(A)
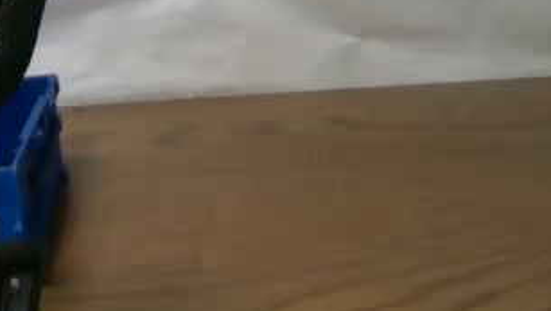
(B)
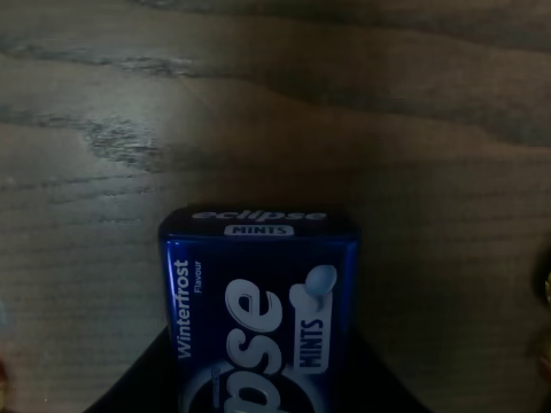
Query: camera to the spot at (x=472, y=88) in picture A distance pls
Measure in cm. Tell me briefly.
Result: Somewhere near 64.4 cm.
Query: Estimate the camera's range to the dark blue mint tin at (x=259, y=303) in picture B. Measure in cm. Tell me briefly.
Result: Its depth is about 6.6 cm.
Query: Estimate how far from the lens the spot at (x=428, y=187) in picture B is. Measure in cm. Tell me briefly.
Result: Its depth is about 8.7 cm.
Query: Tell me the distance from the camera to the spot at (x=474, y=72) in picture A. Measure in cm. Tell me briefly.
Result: Maybe 64.9 cm.
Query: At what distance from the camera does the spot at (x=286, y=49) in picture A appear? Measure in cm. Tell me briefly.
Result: I'd say 58.9 cm.
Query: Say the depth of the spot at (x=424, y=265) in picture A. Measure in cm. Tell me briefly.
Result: I'd say 38.7 cm.
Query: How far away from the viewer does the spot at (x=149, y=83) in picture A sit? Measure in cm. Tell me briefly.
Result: It's about 58.1 cm away.
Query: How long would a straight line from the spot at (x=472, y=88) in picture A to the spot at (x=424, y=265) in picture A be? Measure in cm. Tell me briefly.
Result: It comes to 31.0 cm.
